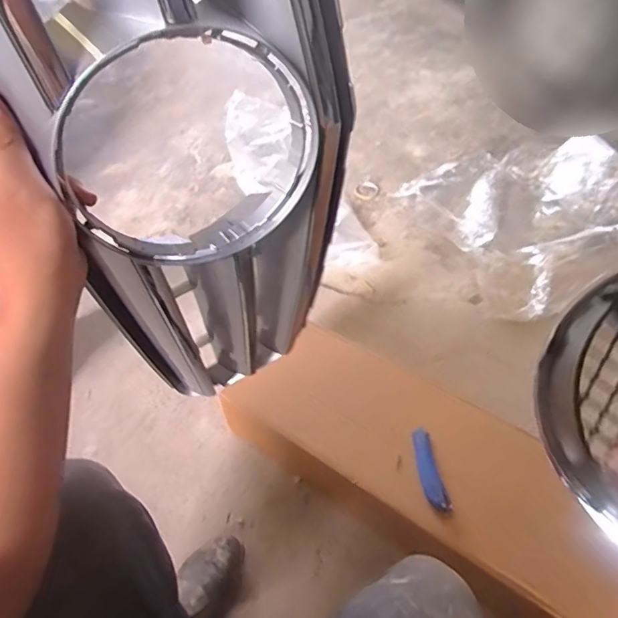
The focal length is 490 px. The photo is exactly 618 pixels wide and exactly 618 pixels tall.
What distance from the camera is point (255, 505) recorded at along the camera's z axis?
3.316 feet

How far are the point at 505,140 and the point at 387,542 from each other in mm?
1569

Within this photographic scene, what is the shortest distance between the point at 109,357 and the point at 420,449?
0.835 metres

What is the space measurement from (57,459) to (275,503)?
711 millimetres

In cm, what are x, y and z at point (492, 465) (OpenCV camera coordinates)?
(32.8, 28.0, 87.3)

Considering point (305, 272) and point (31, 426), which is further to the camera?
point (305, 272)

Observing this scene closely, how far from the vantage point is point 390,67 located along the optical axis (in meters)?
2.398

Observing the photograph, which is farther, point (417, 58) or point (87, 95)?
point (417, 58)

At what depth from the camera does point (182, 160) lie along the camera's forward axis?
2.019 m

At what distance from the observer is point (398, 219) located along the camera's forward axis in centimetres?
165.4

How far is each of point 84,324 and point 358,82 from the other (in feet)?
5.812

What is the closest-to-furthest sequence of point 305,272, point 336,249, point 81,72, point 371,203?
point 81,72
point 305,272
point 336,249
point 371,203

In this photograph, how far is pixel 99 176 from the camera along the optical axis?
1.940 meters

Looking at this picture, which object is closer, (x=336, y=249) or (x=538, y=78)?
(x=336, y=249)

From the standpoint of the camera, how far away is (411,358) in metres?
1.251

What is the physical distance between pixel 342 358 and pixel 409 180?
0.921m

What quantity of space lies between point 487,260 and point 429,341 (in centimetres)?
31.4

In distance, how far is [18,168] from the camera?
31.0 centimetres

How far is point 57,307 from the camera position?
0.348 meters

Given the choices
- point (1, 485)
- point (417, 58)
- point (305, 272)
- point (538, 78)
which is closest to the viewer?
point (1, 485)

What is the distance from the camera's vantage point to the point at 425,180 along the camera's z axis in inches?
68.00

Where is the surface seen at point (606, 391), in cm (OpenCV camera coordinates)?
(18.9, 5.2, 31.1)

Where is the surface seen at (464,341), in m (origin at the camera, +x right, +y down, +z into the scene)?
(0.397, 0.083, 1.250)
